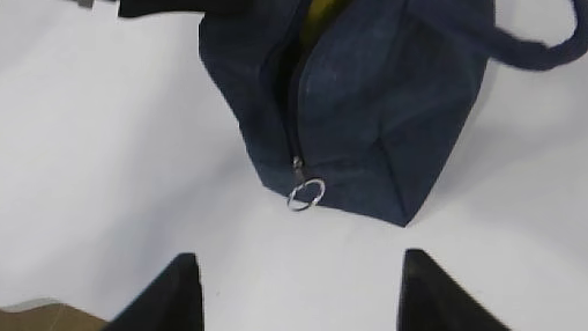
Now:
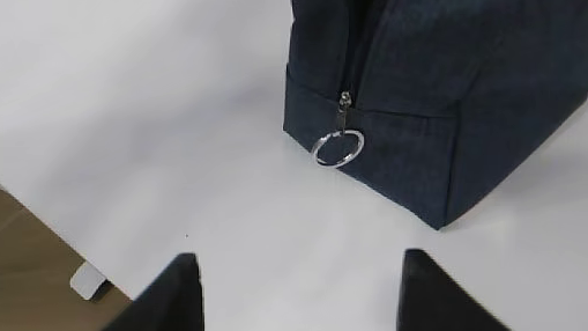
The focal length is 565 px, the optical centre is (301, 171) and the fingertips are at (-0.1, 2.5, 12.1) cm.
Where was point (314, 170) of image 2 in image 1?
[297, 214]
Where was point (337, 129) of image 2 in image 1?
[300, 182]
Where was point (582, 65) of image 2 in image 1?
[457, 84]
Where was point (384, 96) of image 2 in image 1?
[323, 154]
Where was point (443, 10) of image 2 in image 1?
[336, 96]
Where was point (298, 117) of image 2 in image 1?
[270, 179]
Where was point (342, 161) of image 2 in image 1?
[313, 203]
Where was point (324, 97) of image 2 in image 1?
[281, 165]
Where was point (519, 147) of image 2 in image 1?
[439, 149]
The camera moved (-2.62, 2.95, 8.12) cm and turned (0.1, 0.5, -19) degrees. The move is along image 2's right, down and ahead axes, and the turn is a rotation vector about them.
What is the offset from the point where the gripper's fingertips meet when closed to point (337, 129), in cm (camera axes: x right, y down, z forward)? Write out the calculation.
Same point in image 1: (300, 182)
Lens distortion: small
Without the rotation = (300, 182) rotated by (-0.1, -0.5, 19) degrees = (291, 181)
Shift in y = 181 − 129 = 52 px
Pixels from centre = 181 − 171 = 10 px
Depth = (focal length × move down − pixels from centre × move ahead) ÷ shift = (565 × 2.95 − 10 × 8.12) ÷ 52 = (1666.75 − 81.2) ÷ 52 = 1585.55 ÷ 52 = 30.5 cm
Right of the camera = (x − centre x) × depth ÷ focal length = (337 − 301) × 30.5 ÷ 565 = 1.9 cm
Down from the camera = (y − centre y) × depth ÷ focal length = (129 − 171) × 30.5 ÷ 565 = -2.3 cm
From the fingertips = (right, down, depth) − fingertips = (1.9, -2.3, 30.5) − (-0.1, 2.5, 12.1) = (2.0, -4.8, 18.4) cm
Would the fingertips close on that exact spot? no
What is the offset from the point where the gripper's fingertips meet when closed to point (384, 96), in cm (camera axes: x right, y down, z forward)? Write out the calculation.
Same point in image 1: (323, 154)
Lens distortion: small
Without the rotation = (323, 154) rotated by (-0.1, -0.5, 19) degrees = (322, 162)
Shift in y = 162 − 96 = 66 px
Pixels from centre = 162 − 171 = -9 px
Depth = (focal length × move down − pixels from centre × move ahead) ÷ shift = (565 × 2.95 − (-9) × 8.12) ÷ 66 = (1666.75 − (-73.08)) ÷ 66 = 1739.83 ÷ 66 = 26.4 cm
Right of the camera = (x − centre x) × depth ÷ focal length = (384 − 301) × 26.4 ÷ 565 = 3.9 cm
Down from the camera = (y − centre y) × depth ÷ focal length = (96 − 171) × 26.4 ÷ 565 = -3.5 cm
From the fingertips = (right, down, depth) − fingertips = (3.9, -3.5, 26.4) − (-0.1, 2.5, 12.1) = (4.0, -6.0, 14.3) cm
Would the fingertips close on that exact spot? no
